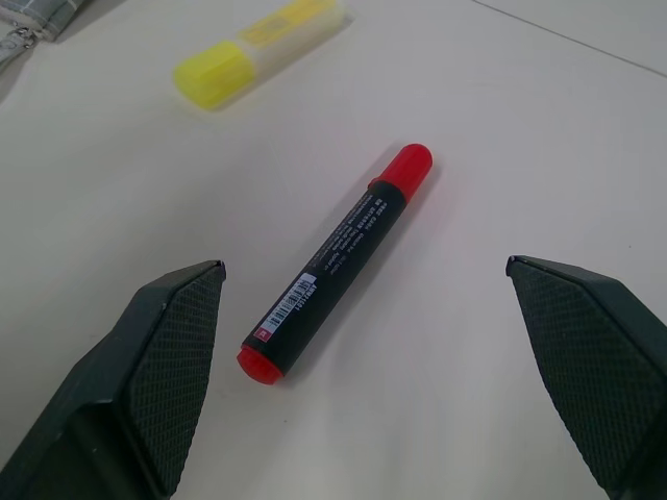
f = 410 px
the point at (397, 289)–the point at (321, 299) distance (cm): 3.0
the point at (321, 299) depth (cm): 15.2
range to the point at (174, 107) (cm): 20.5
